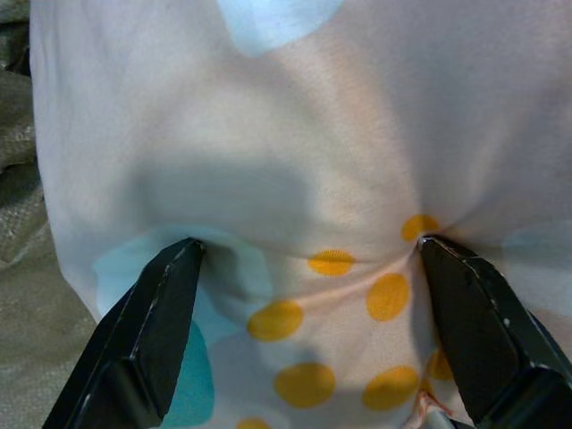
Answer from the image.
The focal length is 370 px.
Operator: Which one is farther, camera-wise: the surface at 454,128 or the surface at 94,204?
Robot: The surface at 94,204.
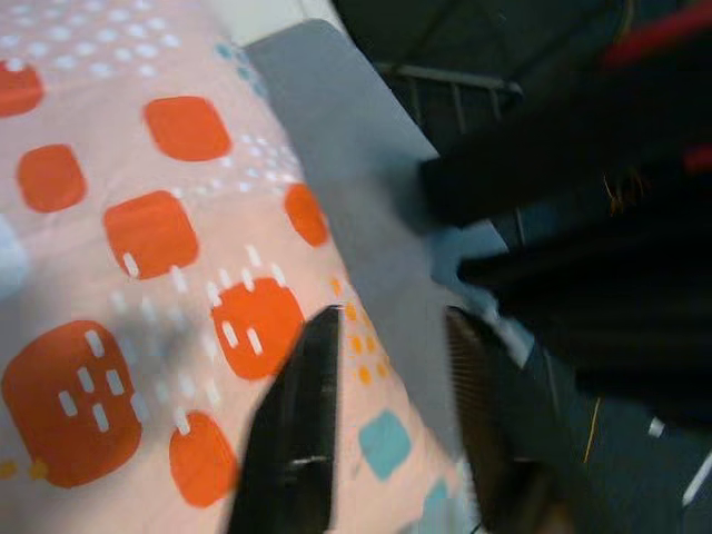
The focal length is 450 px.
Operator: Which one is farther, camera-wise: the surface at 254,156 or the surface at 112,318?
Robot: The surface at 254,156.
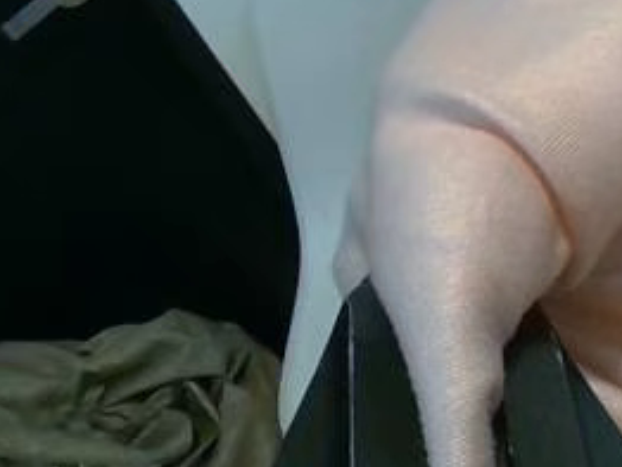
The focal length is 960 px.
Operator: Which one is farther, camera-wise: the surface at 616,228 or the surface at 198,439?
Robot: The surface at 198,439.
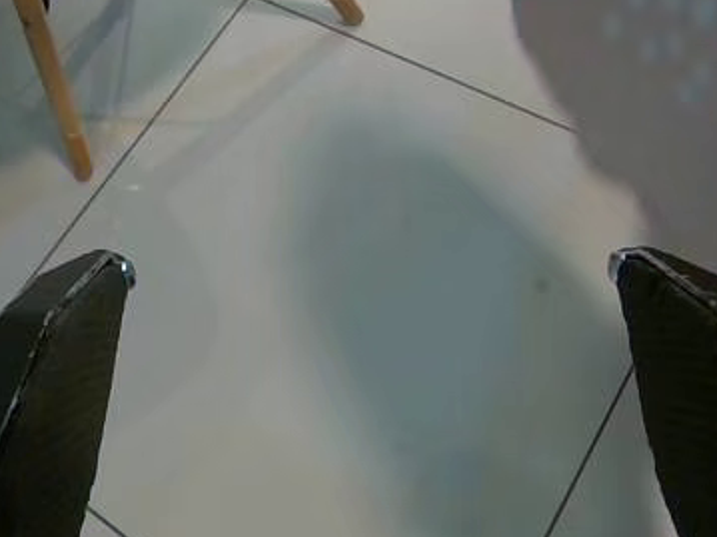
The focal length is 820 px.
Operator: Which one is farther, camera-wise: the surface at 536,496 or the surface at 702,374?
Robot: The surface at 536,496.
